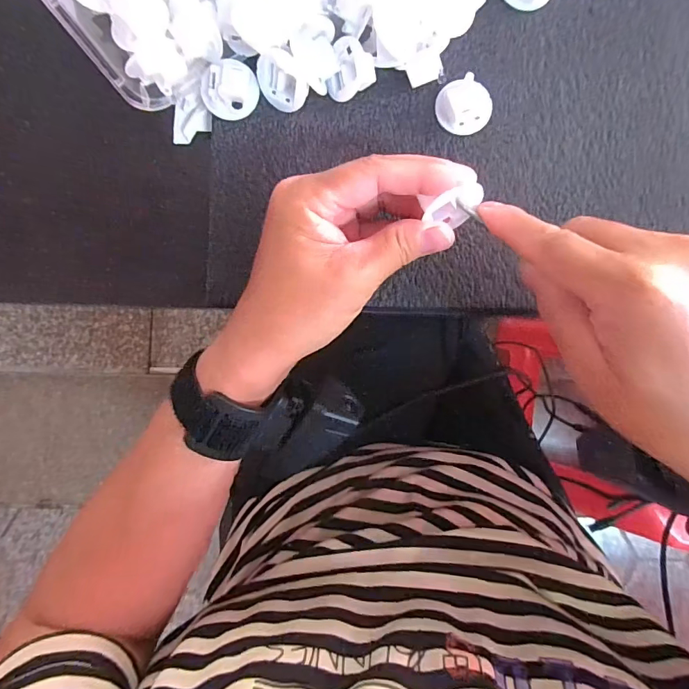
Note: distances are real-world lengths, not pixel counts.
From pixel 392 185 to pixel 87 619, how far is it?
27.9 centimetres

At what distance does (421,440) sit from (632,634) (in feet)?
0.662

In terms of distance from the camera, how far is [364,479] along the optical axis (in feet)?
1.171

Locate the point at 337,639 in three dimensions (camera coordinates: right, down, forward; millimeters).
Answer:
(-4, 146, 233)

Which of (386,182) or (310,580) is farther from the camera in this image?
(310,580)

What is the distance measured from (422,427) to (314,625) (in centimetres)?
22.1

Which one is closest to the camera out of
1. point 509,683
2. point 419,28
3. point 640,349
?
point 640,349

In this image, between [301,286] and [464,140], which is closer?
[301,286]

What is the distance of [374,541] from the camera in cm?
29.3

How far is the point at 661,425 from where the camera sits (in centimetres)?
16.9

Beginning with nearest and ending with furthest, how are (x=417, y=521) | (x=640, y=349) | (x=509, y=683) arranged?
(x=640, y=349) → (x=509, y=683) → (x=417, y=521)

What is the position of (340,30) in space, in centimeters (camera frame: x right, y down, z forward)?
(-0.2, -18.2, 24.2)

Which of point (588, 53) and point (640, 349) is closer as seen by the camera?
point (640, 349)

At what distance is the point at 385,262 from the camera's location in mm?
208

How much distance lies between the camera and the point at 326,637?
232 millimetres

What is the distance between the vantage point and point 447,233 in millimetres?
208

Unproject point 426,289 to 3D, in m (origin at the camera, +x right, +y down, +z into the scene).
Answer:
(0.049, -0.033, 0.259)

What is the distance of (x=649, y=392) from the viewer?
16.4 centimetres

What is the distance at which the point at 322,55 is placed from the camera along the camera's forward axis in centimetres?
24.1

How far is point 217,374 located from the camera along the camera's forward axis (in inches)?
8.51

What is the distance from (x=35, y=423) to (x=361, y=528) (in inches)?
38.68

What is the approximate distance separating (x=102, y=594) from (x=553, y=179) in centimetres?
34.9
